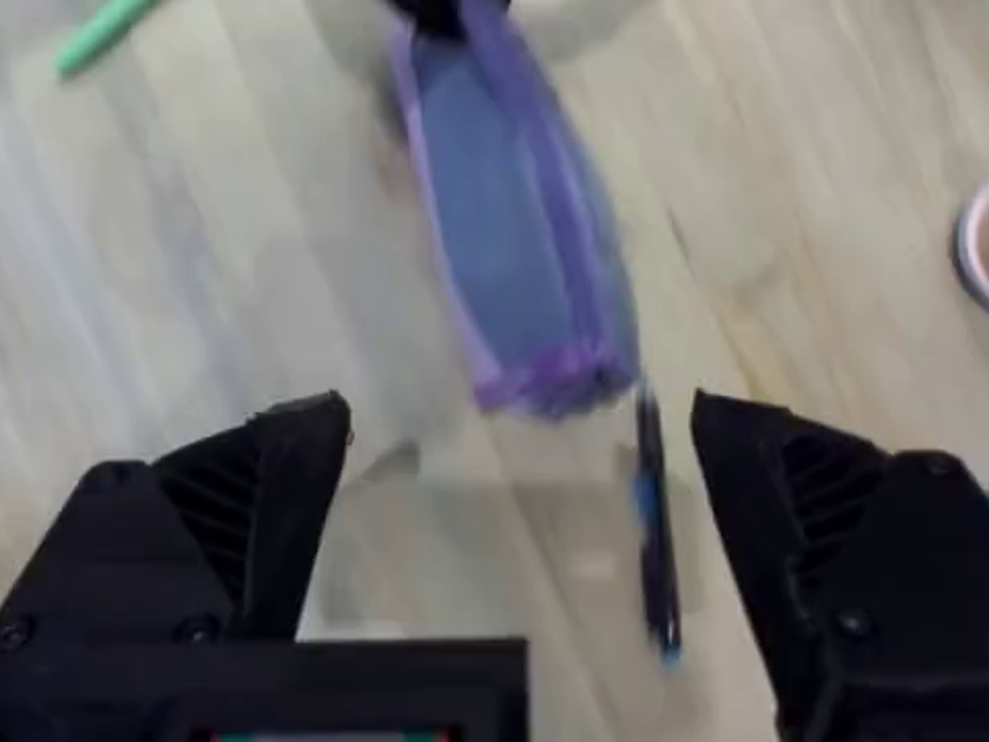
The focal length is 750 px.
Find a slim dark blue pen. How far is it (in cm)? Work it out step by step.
Pixel: (652, 541)
Endpoints: (641, 386), (666, 659)
Apparent span = √((666 - 641)² + (659 - 386)²) = 274 px
Real span ≈ 13.8 cm
Depth = focal length · real span / apparent span = 750 · 13.8 / 274 = 37.8 cm
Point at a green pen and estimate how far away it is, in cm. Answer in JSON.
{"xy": [108, 31], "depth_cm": 37.9}
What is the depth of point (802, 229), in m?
0.41
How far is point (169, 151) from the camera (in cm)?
38.3
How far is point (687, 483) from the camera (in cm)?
39.3
